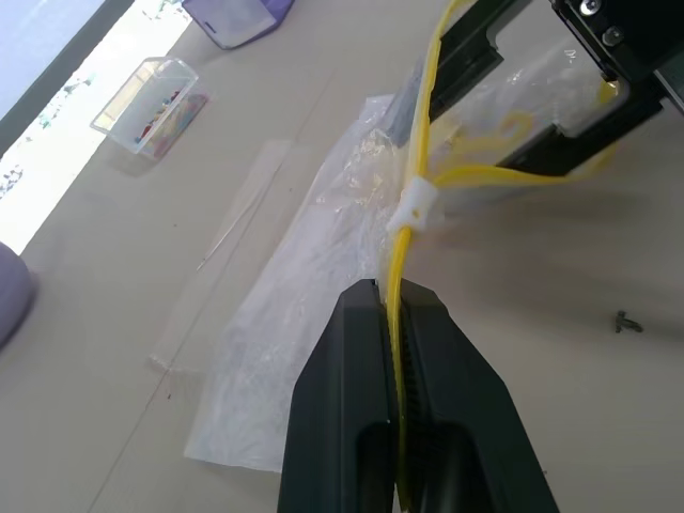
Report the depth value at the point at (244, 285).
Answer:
Looks like 9.6 inches.
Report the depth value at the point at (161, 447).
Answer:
Looks like 8.7 inches.
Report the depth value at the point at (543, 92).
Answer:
Looks like 7.4 inches.
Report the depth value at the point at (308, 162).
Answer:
Looks like 10.6 inches.
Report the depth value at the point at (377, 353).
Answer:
Looks like 2.6 inches.
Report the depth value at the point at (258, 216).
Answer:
Looks like 10.7 inches.
